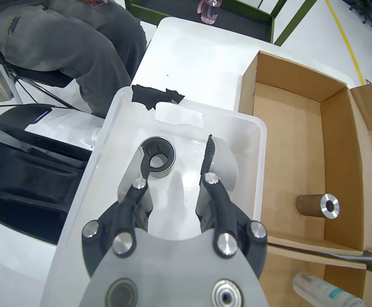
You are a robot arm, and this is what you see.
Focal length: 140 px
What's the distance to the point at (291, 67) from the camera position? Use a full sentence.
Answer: The distance between the lens and the point at (291, 67) is 26.3 centimetres.
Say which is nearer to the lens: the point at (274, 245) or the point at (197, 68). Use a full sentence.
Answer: In the depth comparison of the point at (274, 245) and the point at (197, 68), the closer one is the point at (274, 245).
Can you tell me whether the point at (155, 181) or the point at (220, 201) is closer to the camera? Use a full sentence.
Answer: In the depth comparison of the point at (155, 181) and the point at (220, 201), the closer one is the point at (220, 201).
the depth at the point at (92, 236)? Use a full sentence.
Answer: In this image, the depth of the point at (92, 236) is roughly 6.5 centimetres.
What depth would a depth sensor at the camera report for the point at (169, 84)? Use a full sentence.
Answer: The point at (169, 84) lies at roughly 30.3 centimetres from the camera.
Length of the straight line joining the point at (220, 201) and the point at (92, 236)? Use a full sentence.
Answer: The Euclidean distance from the point at (220, 201) to the point at (92, 236) measures 6.6 centimetres.
